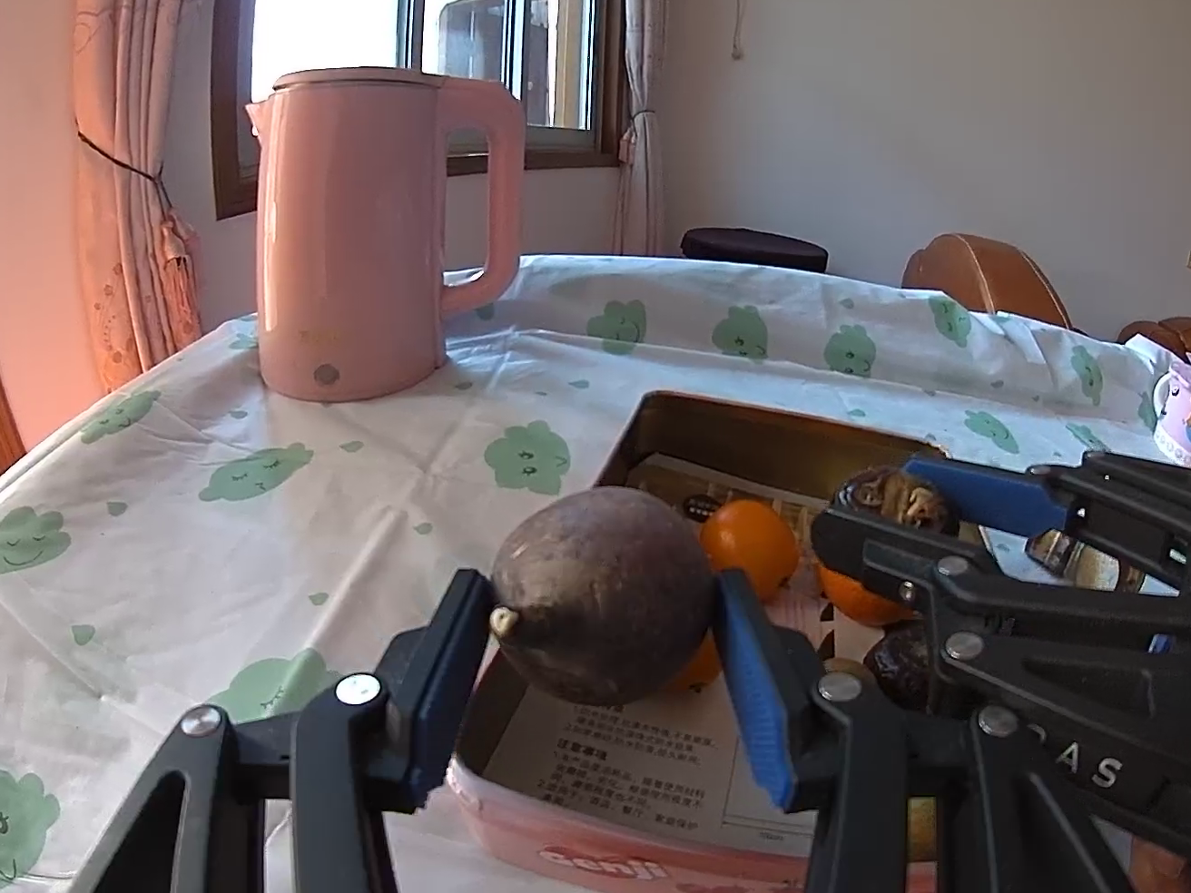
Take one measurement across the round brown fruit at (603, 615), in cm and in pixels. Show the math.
True size: about 4.6 cm
Opposite edges: (603, 486), (603, 707)
Apparent size = 707 - 486 = 221 px
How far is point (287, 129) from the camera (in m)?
0.256
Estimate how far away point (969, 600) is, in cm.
8.6
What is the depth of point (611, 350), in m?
0.398
